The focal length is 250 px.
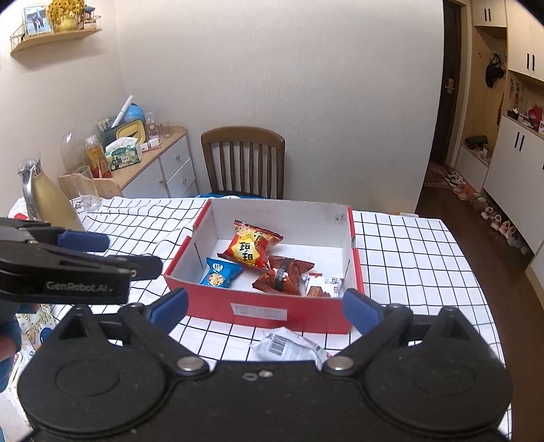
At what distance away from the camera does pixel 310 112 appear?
1075 millimetres

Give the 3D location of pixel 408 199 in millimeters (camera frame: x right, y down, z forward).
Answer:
(812, -182, 1275)

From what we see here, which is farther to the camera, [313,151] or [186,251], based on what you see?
[313,151]

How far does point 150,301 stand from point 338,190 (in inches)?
44.48

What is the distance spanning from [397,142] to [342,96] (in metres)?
0.362

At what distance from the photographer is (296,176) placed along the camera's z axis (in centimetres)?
129.9

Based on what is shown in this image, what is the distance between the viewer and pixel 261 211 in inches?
19.48

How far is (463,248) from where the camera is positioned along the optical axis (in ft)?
4.881

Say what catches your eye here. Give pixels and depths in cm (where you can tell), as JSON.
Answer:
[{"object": "red-and-yellow snack bag", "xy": [250, 250], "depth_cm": 45.1}, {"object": "clear white packet", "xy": [289, 347]}, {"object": "red cardboard box", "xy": [272, 311], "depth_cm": 33.9}, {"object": "brown pack", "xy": [284, 275], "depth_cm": 39.8}, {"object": "white-red pack", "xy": [321, 286], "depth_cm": 41.0}, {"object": "blue cookie pack", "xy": [218, 272], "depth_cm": 43.8}]

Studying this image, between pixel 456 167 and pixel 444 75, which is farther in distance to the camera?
pixel 456 167

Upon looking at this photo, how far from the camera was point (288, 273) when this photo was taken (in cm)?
40.0

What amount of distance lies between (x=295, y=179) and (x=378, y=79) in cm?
67.8

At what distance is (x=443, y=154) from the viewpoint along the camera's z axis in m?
2.456

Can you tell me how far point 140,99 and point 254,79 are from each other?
0.624m

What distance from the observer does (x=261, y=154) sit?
1192 millimetres

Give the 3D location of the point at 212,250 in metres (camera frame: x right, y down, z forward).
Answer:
(-0.114, 0.039, 0.525)

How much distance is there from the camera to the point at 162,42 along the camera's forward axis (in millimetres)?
900

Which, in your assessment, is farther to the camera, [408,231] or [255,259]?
[408,231]
